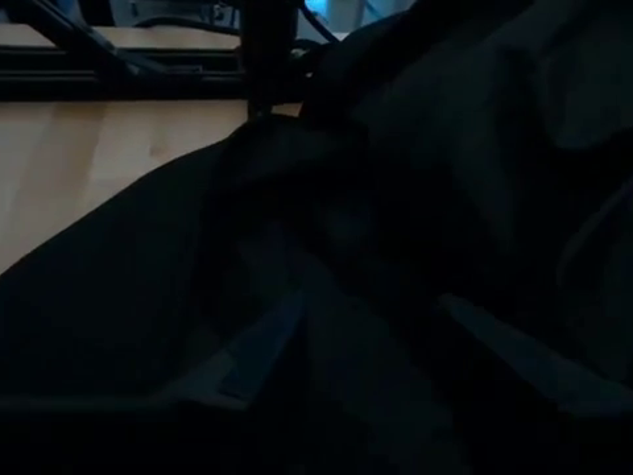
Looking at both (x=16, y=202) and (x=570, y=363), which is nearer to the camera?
(x=570, y=363)

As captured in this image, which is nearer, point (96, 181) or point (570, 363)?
point (570, 363)

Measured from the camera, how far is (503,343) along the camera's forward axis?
0.07m

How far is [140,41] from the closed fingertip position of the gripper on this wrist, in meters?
0.50

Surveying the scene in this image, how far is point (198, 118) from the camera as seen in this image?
0.39 meters

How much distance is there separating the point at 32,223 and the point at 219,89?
20.9 centimetres

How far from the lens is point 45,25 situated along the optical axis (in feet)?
1.17

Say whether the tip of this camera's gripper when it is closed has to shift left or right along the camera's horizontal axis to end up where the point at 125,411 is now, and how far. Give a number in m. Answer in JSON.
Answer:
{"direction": "left", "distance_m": 0.030}

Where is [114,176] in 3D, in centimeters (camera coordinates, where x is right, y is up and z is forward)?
(-15.2, 4.6, 32.5)

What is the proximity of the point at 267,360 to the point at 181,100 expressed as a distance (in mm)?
391

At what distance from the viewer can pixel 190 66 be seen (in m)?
0.41

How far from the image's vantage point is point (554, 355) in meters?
0.07

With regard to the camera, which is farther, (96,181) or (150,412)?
(96,181)

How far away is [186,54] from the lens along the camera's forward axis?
446mm

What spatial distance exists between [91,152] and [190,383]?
0.34 m

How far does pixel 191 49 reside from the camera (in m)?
0.45

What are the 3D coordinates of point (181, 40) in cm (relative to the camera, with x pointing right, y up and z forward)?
(-15.7, 23.0, 50.2)

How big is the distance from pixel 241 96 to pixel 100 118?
0.419 feet

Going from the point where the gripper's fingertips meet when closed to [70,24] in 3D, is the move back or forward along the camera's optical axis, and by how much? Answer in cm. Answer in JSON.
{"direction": "forward", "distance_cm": 25.4}

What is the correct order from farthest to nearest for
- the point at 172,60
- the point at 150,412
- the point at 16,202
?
1. the point at 172,60
2. the point at 16,202
3. the point at 150,412

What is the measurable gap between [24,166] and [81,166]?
0.04 meters

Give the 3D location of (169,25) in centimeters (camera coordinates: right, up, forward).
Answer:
(-18.1, 26.0, 53.0)

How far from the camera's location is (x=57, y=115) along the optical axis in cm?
37.5

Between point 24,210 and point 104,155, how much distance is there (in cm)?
7.5

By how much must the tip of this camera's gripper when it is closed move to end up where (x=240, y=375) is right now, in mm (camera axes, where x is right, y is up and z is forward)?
(-25, -2, -44)

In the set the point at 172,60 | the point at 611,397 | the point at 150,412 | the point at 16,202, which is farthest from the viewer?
the point at 172,60

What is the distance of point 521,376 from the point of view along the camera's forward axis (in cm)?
6.4
